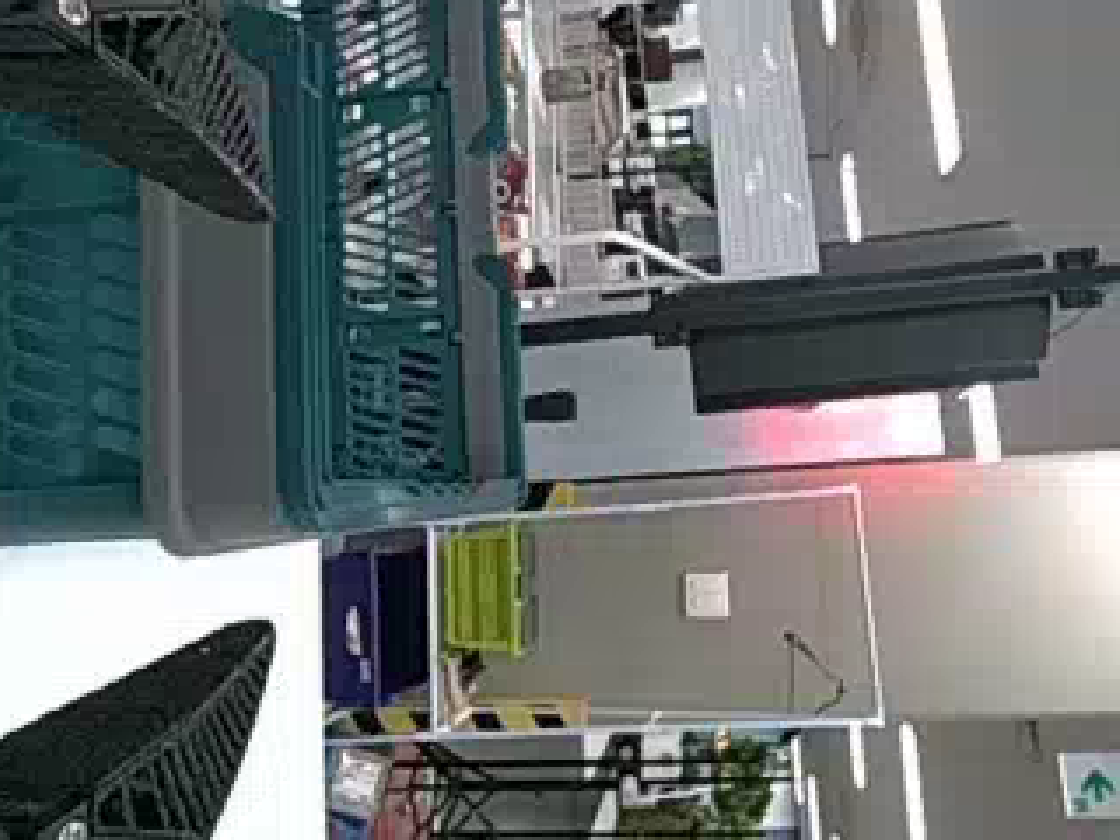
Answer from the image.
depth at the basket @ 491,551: 7 feet
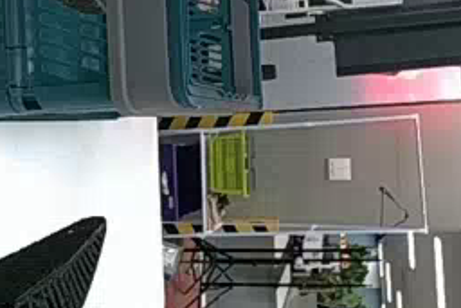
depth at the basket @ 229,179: 7 feet
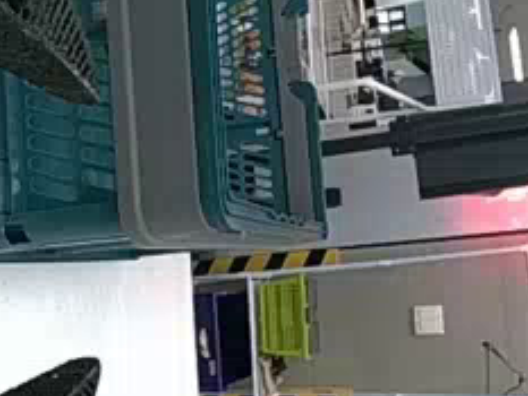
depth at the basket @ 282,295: 7 feet
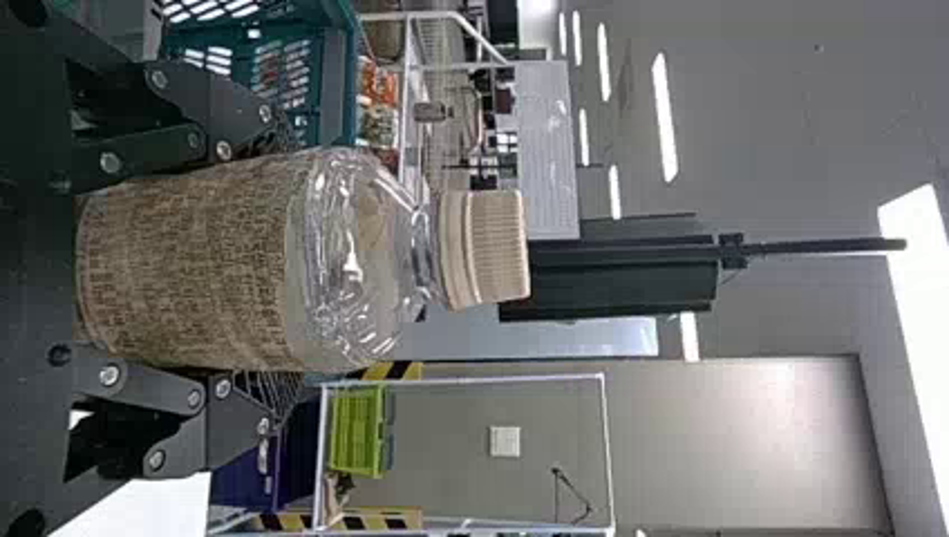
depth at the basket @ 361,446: 6 feet
